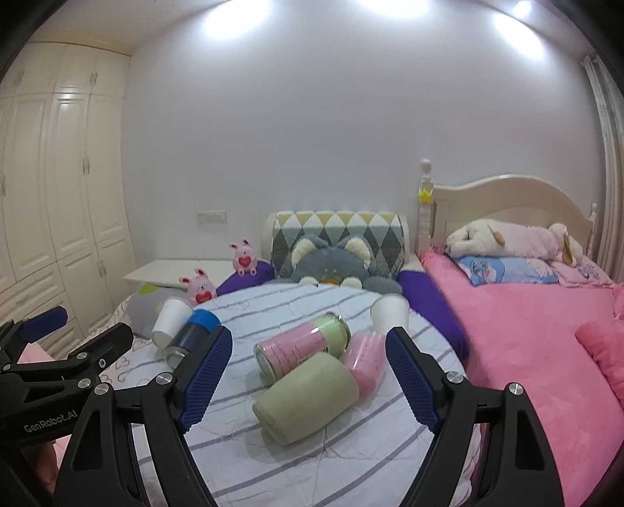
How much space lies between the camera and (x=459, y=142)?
3.280 feet

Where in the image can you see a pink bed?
(538,339)

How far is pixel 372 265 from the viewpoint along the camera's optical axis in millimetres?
1063

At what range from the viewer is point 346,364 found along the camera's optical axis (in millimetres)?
282

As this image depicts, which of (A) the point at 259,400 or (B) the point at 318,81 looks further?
(B) the point at 318,81

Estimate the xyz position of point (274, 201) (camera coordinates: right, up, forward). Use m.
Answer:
(-0.190, 0.380, 1.348)

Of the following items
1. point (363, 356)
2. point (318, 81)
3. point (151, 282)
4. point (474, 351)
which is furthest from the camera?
point (151, 282)

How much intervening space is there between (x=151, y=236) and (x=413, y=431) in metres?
2.025

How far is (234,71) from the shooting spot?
107.5 centimetres

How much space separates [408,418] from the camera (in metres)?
0.232

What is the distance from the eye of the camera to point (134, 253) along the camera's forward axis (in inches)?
68.51

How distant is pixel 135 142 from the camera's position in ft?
4.478

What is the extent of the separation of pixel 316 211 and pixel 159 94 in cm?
152.7

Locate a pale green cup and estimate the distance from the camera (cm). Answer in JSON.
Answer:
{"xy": [306, 394], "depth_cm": 22.3}

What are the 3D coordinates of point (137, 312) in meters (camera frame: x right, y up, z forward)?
(-0.929, -0.245, 1.060)

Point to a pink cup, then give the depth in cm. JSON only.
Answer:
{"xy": [367, 361], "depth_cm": 27.5}

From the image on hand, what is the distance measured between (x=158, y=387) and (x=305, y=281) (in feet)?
3.179

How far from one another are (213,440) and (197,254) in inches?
61.64

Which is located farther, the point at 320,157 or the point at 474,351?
the point at 320,157

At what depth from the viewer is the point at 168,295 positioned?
112.7 centimetres
